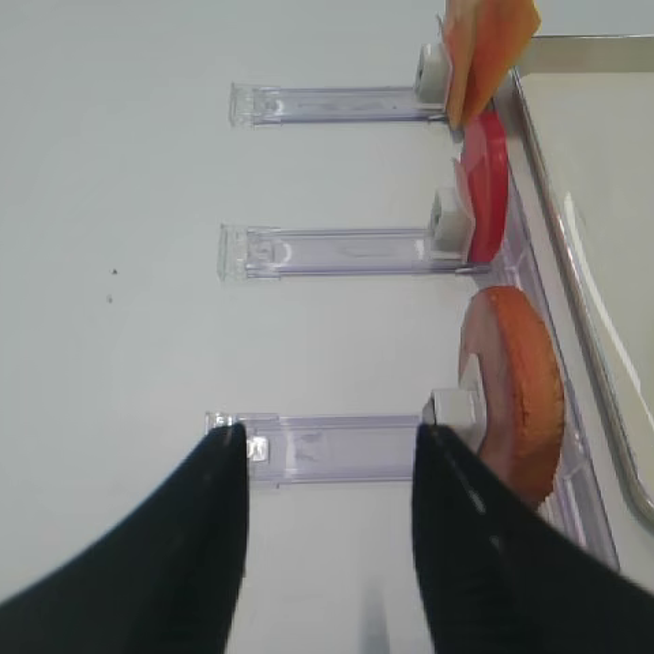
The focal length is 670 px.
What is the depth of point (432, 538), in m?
0.101
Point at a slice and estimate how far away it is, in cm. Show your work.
Position in the image: (504, 330)
Edge pixels: (488, 288), (541, 501)
Span in pixels = √((541 − 488)² + (501 − 288)²) = 219 px
Actual span ≈ 8.7 cm
Depth = focal length × actual span / span in pixels = 670 × 8.7 / 219 = 26.6 cm
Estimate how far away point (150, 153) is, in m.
0.454
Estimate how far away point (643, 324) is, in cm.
37.3
